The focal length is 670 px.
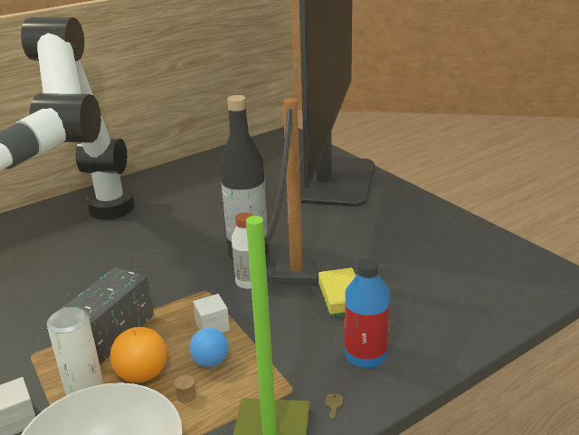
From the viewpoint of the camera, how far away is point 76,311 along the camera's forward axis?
901 mm

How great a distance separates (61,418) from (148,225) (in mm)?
557

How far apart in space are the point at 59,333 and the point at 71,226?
54.0 centimetres

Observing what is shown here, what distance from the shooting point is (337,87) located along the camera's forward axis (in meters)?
1.45

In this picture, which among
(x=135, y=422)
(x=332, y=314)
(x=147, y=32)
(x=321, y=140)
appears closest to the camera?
(x=135, y=422)

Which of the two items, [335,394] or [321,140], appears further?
[321,140]

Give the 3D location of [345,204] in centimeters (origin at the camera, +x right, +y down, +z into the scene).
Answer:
(11.6, -2.7, 140.0)

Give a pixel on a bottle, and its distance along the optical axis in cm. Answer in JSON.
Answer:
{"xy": [242, 172], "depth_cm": 114.0}

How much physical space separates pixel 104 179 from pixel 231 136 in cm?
36.1

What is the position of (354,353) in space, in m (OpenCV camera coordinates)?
(0.094, 0.197, 0.977)

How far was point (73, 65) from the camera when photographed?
1085 millimetres

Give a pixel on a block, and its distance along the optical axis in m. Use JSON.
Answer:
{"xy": [211, 313], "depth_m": 1.035}

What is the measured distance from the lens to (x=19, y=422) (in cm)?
89.1

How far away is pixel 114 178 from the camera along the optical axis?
4.505 feet

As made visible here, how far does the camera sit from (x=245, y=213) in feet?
3.70

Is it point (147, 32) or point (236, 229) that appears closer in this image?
point (236, 229)

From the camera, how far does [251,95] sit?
1694 millimetres

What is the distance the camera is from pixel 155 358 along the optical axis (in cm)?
94.1

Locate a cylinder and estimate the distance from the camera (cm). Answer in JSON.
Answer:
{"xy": [185, 389], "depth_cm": 91.9}

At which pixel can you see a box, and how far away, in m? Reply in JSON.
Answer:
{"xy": [115, 306], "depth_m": 1.009}

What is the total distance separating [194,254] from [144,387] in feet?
1.37
